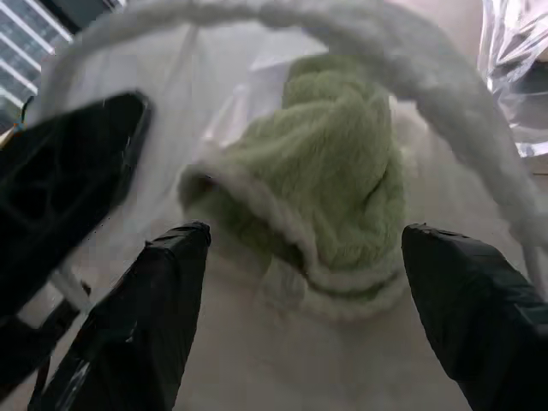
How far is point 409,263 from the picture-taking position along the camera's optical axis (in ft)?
0.31

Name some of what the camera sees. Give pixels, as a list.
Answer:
- towel [333, 163]

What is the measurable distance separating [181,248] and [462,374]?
64mm

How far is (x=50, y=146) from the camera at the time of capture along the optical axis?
2.99 inches

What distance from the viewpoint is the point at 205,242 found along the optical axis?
8.8 cm

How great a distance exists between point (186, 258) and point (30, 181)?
39 millimetres

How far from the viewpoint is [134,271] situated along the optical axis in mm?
67

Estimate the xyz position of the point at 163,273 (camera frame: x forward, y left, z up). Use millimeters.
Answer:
(65, 21, -13)

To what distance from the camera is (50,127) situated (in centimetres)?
7.7

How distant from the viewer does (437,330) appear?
0.257 feet

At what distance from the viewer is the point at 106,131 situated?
7.8 centimetres

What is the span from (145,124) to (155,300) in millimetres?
42

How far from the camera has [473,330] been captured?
0.07 m

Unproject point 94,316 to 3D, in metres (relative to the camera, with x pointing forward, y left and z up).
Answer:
(0.061, 0.032, -0.020)
